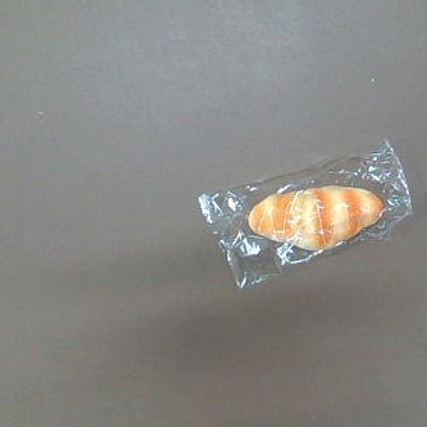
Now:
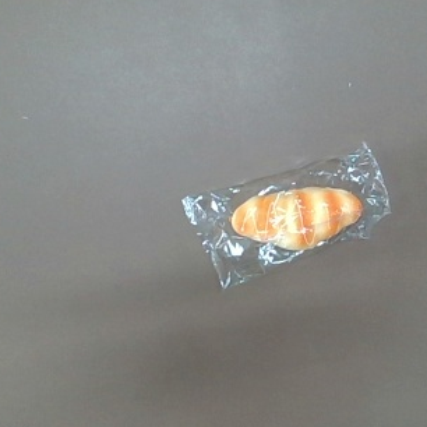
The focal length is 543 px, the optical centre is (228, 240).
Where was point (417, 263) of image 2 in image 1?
out of view
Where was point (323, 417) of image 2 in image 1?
[338, 419]
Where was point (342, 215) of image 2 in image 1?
[362, 216]
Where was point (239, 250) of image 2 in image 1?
[256, 249]
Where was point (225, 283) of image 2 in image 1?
[241, 283]
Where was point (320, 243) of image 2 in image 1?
[338, 243]
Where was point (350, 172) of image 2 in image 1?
[372, 171]
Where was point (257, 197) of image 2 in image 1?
[275, 195]
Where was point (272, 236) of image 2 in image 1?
[290, 236]
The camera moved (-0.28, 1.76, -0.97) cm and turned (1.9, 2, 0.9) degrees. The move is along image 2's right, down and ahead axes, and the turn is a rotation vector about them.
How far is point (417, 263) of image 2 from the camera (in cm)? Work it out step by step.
In image 1: out of view, so can't triangulate
Depth ≈ 59.0 cm
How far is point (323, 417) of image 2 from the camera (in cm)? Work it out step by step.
In image 1: (338, 419)
Lens distortion: small
Corrected for the turn = (338, 419) rotated by (-1.9, -2, -0.9) degrees = (322, 436)
Shift in y = 436 - 417 = 19 px
Pixels from centre = 436 - 240 = 196 px
Depth = (focal length × move down - pixels from centre × move ahead) / shift = (543 × 1.76 - 196 × (-0.97)) / 19 = (955.68 - (-190.12)) / 19 = 1145.8 / 19 = 60.3 cm
